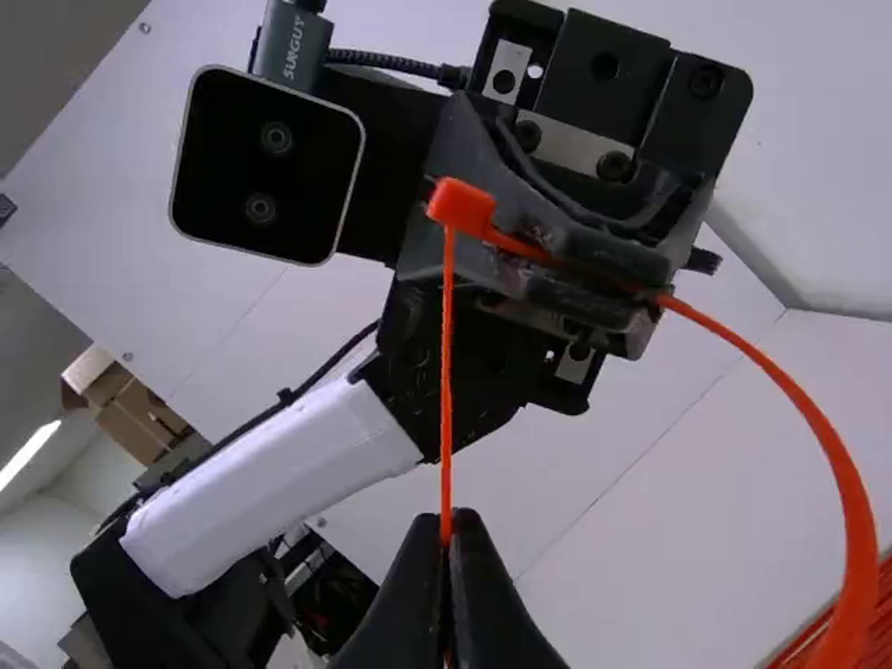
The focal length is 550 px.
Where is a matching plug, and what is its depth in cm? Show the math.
Location: (290, 25)
Edges: (260, 29), (327, 50)
Size in pixels = √((327 - 260)² + (50 - 29)²) = 70 px
Real size ≈ 1.7 cm
Depth = focal length × real size / size in pixels = 550 × 1.7 / 70 = 13.4 cm
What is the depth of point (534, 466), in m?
0.867
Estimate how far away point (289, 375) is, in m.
0.841
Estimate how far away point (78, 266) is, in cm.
81.5
